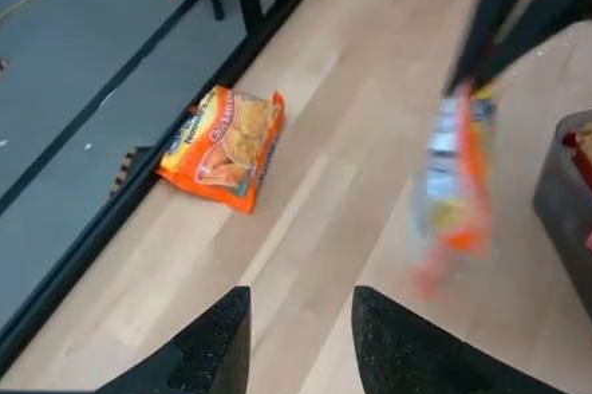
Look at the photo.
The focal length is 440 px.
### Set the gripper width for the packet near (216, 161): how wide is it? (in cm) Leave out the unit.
9.7

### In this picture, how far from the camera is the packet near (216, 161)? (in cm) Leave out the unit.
43.4

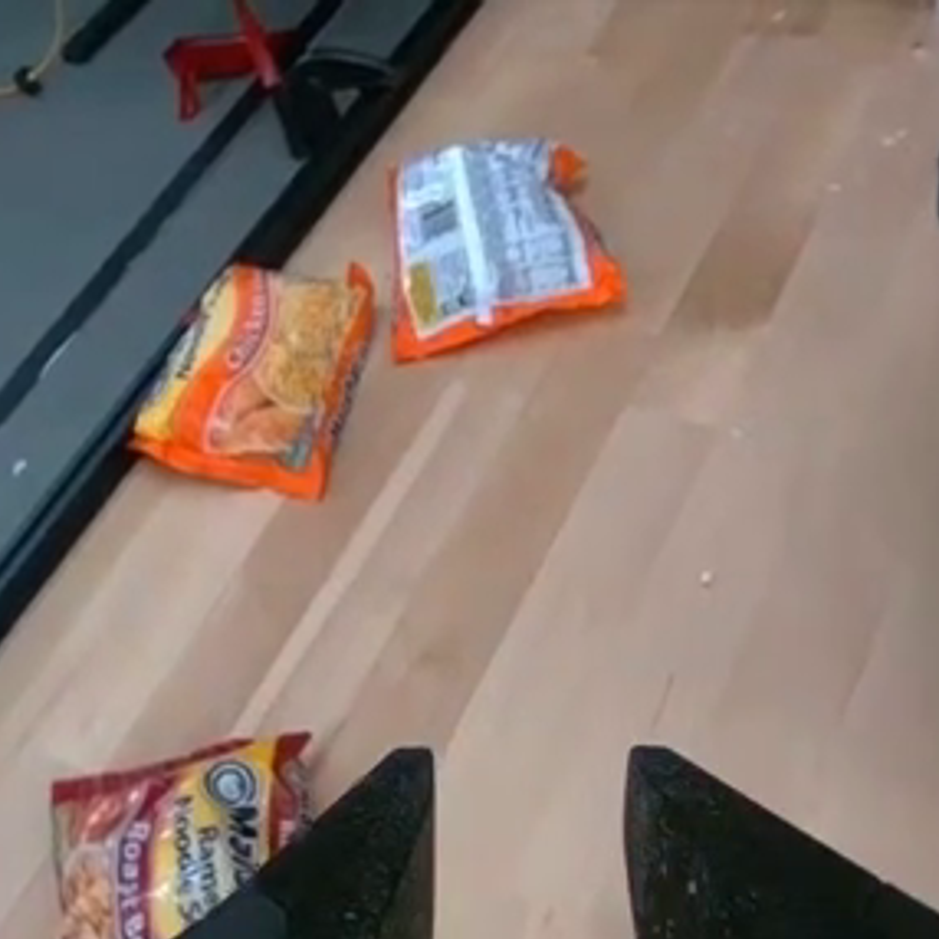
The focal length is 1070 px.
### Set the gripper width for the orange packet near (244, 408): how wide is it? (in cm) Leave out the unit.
9.1

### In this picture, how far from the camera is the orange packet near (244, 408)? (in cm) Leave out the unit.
53.5

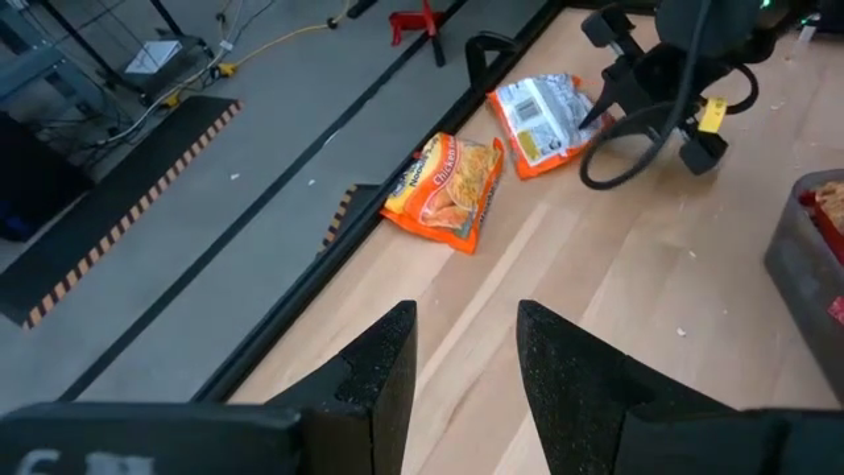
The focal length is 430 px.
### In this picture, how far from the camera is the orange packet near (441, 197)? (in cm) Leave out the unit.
44.8

